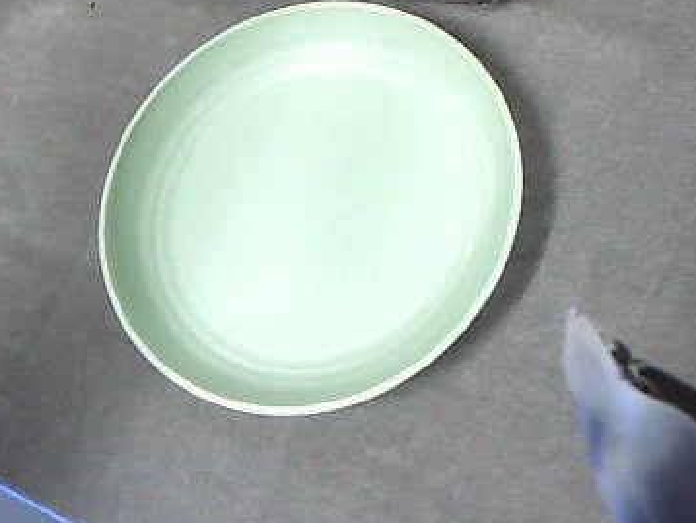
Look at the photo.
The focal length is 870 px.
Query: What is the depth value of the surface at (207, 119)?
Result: About 0.429 m
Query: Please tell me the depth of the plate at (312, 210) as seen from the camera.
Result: About 0.407 m
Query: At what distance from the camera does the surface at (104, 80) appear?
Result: About 0.469 m
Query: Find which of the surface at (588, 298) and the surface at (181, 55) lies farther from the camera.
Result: The surface at (181, 55)
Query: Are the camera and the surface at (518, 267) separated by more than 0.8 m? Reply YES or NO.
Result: NO
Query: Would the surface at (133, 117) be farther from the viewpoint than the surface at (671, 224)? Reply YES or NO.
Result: YES
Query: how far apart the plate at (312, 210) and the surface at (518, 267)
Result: About 0.096 m
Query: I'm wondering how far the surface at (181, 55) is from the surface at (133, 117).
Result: About 0.043 m
